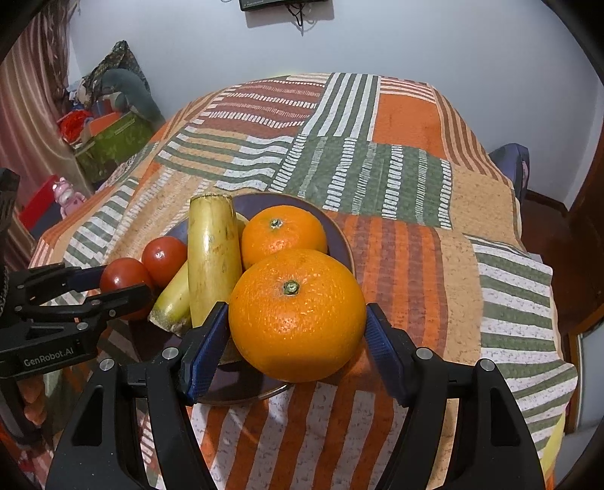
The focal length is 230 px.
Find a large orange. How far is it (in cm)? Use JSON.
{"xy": [296, 308], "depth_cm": 8.6}
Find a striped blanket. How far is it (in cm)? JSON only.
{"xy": [380, 152], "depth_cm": 26.5}
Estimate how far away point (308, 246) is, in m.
0.141
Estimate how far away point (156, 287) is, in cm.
16.2
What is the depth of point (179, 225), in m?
0.220
